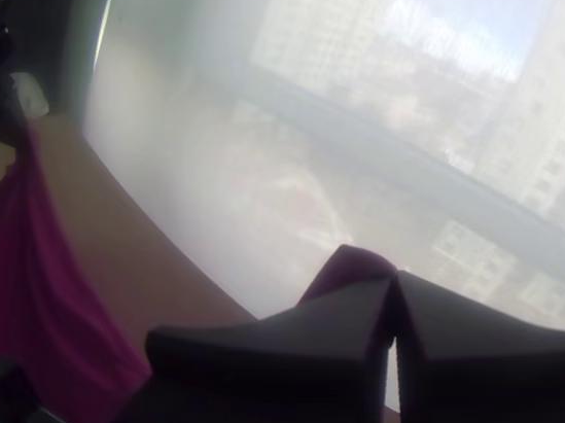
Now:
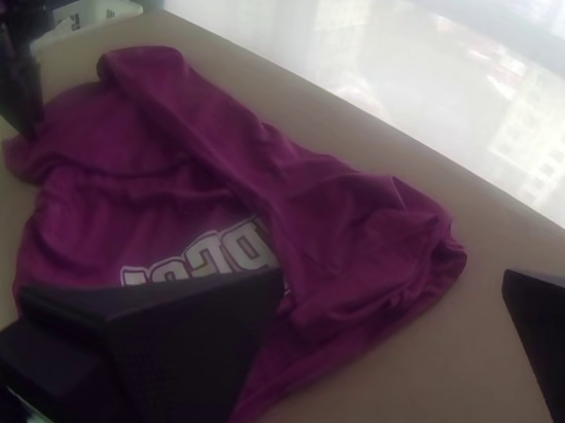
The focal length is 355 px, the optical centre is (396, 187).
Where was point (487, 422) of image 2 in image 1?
out of view
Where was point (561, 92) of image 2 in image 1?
[485, 266]
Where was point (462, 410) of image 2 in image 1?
out of view
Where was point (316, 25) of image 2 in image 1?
[215, 157]
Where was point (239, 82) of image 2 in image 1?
[102, 246]
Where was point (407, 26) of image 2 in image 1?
[305, 175]
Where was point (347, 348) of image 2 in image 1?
out of view
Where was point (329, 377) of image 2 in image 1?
out of view
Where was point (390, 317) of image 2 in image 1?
out of view
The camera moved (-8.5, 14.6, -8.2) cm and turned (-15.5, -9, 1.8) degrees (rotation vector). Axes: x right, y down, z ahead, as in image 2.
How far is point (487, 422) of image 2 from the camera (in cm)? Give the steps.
Match in image 1: out of view, so can't triangulate
Depth ≈ 23.1 cm
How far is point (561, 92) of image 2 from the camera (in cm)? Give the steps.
Match in image 1: (485, 266)
Lens distortion: too large to triangulate
Depth ≈ 56.8 cm
